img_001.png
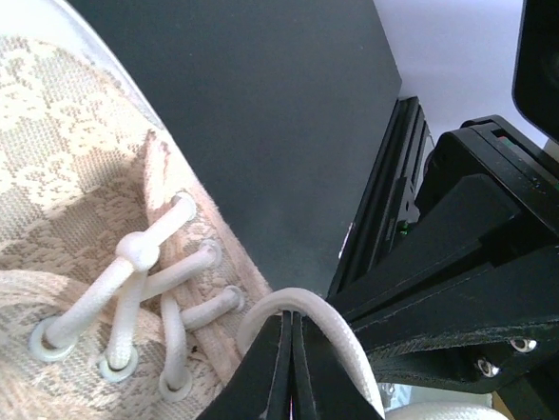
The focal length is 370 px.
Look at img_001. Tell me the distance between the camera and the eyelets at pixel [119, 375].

~8.6cm

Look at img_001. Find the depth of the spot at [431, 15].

~49.4cm

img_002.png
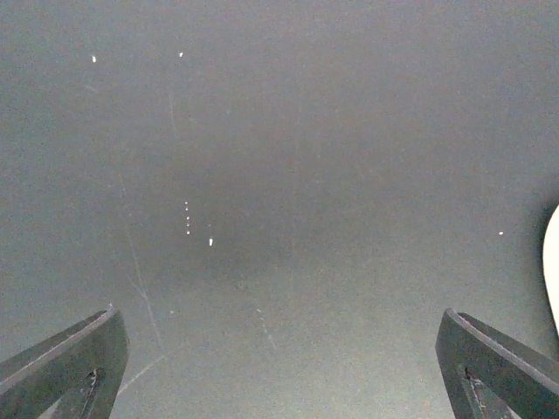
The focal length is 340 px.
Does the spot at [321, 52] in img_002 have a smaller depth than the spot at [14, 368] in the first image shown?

no

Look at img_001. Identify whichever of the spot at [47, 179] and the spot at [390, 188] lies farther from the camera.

the spot at [390, 188]

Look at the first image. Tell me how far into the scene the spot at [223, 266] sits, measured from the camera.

~11.5cm

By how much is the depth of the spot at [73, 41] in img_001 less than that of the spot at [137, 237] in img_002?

19.2cm

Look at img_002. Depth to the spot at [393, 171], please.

~32.2cm

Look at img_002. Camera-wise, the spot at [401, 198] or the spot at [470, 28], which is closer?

the spot at [401, 198]

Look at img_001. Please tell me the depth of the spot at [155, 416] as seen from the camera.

~8.8cm

